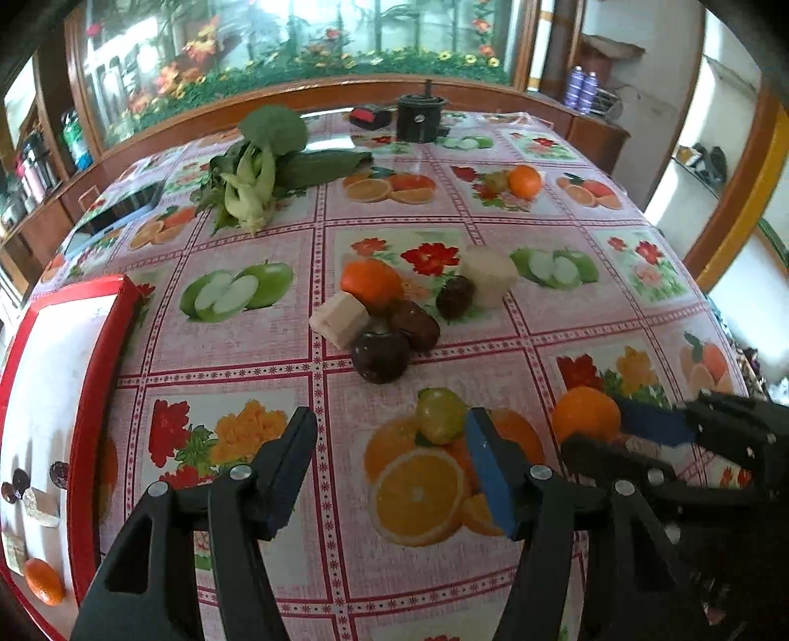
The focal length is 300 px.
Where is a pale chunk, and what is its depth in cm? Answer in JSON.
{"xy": [488, 274], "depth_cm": 16.1}
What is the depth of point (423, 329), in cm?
15.3
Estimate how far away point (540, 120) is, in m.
0.939
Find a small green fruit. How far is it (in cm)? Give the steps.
Location: (440, 415)
Endpoints: (442, 387), (442, 445)
Size in pixels = 445 - 387 = 58 px
Actual size ≈ 2.8 cm
Distance = focal length * actual size / size in pixels = 300 * 2.8 / 58 = 14.5 cm
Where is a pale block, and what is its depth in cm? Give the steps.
Location: (340, 318)
Endpoints: (325, 338), (356, 299)
Size in pixels = sqrt((356 - 325)^2 + (338 - 299)^2) = 50 px
Actual size ≈ 2.5 cm
Distance = focal length * actual size / size in pixels = 300 * 2.5 / 50 = 15.0 cm
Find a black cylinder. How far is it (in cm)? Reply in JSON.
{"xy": [422, 117], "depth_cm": 31.0}
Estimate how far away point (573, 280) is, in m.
0.204
